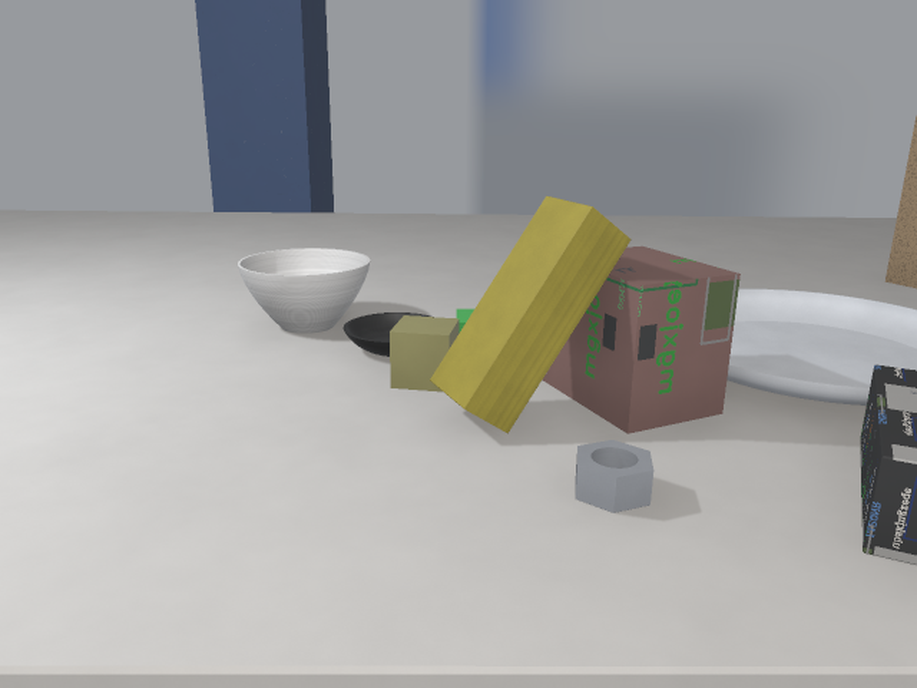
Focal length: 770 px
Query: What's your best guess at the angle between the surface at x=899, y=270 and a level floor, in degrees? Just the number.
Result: 90
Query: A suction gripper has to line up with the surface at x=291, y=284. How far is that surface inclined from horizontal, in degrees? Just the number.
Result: 75
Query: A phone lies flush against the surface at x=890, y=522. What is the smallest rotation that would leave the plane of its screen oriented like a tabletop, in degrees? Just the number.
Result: 90
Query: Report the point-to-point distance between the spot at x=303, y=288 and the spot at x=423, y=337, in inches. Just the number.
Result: 5.7
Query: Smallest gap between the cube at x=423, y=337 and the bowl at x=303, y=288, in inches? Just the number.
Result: 3.5
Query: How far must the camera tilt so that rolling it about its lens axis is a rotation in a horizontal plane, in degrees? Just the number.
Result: 72
